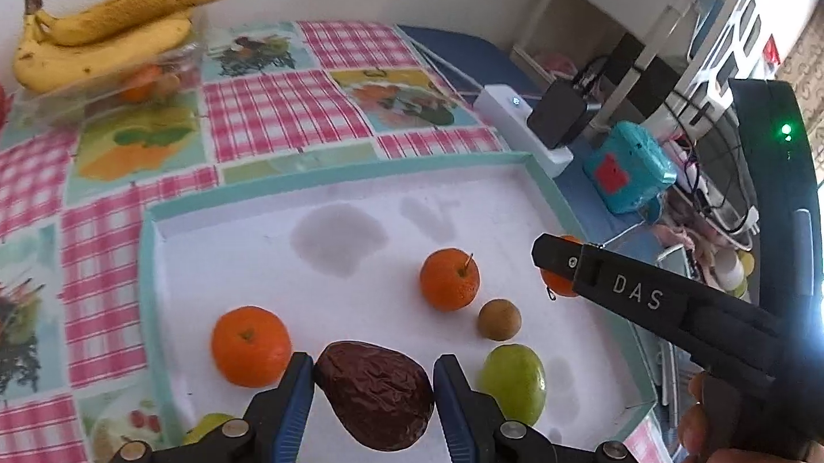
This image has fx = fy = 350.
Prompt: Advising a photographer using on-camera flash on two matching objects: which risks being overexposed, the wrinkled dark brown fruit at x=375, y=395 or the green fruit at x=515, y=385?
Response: the wrinkled dark brown fruit

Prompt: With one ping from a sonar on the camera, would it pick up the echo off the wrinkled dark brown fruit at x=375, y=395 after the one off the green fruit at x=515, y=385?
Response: no

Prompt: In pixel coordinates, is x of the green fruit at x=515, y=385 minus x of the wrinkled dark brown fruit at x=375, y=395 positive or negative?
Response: positive

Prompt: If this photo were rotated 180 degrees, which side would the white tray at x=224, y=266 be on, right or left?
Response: right

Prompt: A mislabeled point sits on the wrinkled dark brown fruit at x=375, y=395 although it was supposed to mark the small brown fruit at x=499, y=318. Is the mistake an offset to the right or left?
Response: left

